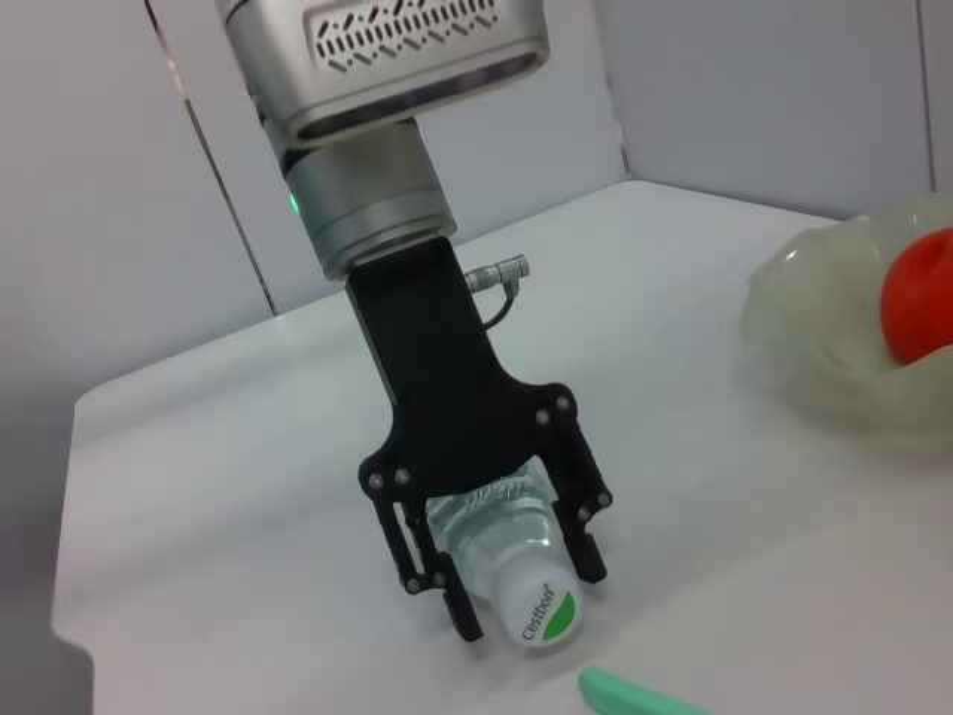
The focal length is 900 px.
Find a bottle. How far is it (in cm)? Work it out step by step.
Position in the image: (501, 535)
Edges: (463, 583), (562, 545)
Size in the image = √((562 − 463)² + (583 − 545)²) = 106 px
True size ≈ 4.5 cm
Depth = focal length × true size ÷ size in the image = 900 × 4.5 ÷ 106 = 38.2 cm
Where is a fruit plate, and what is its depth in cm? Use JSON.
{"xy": [812, 309], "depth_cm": 50.5}
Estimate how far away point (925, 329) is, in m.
0.447
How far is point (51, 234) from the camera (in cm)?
79.7
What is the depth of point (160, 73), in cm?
79.1
